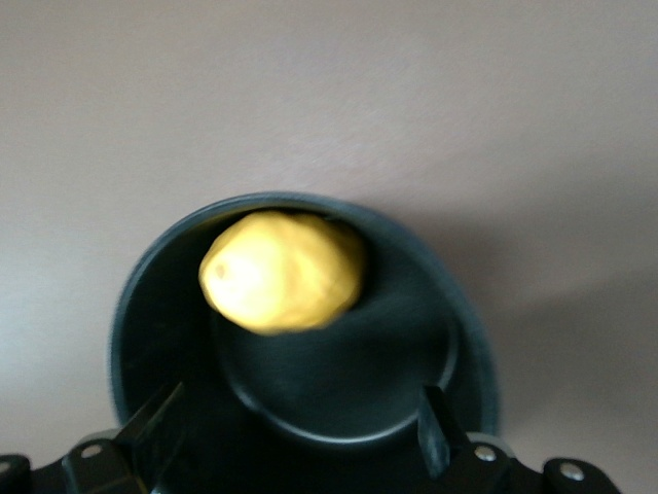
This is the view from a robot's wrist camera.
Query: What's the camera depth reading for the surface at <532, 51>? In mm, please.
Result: 202
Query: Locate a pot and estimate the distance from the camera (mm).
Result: <411, 340>, 219 mm
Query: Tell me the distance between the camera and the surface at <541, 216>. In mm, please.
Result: 211
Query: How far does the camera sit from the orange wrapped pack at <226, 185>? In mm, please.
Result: Not in frame
